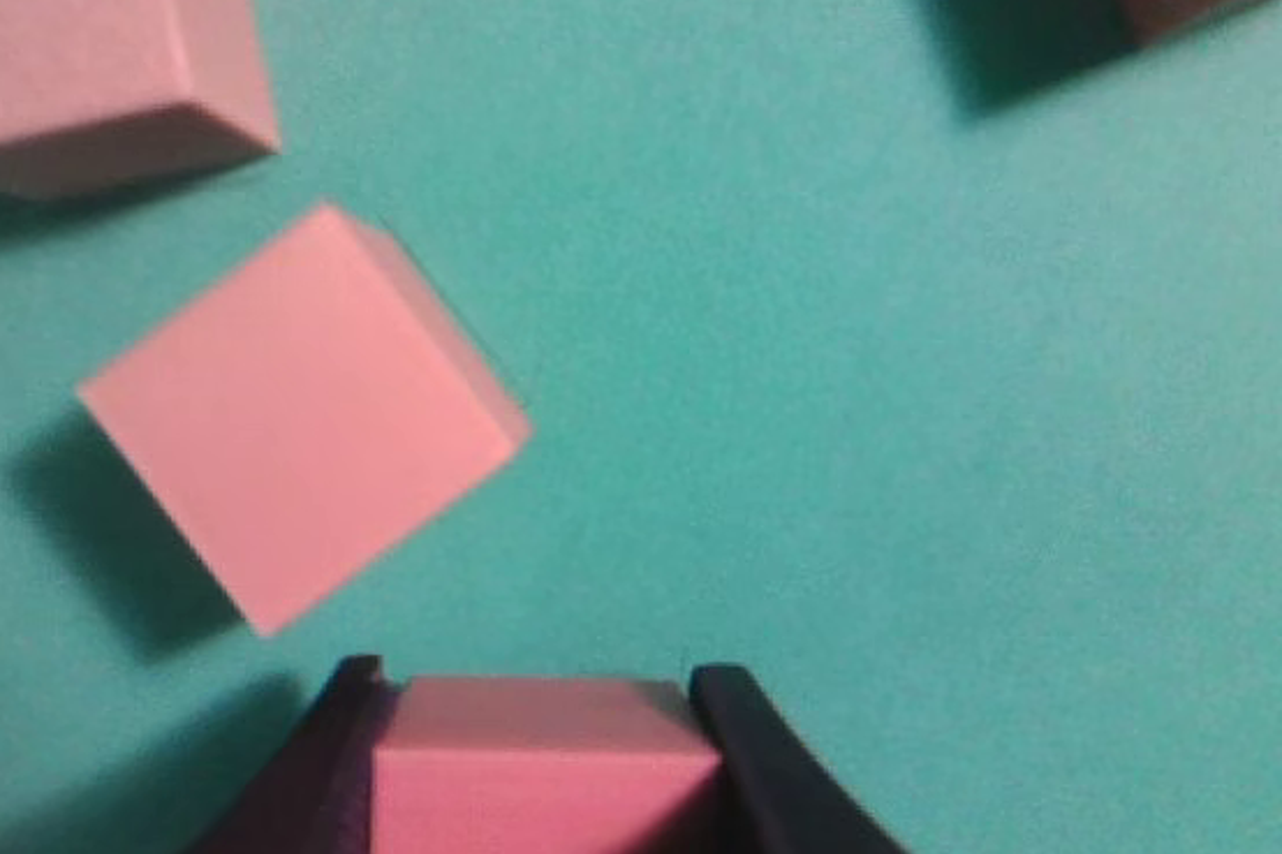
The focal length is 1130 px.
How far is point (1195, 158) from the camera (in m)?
0.133
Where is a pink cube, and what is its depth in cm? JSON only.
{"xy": [61, 45], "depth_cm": 10.6}
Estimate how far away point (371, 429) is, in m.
0.107
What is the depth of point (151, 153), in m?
0.123
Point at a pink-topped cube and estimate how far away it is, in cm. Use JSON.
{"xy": [313, 406], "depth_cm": 10.7}
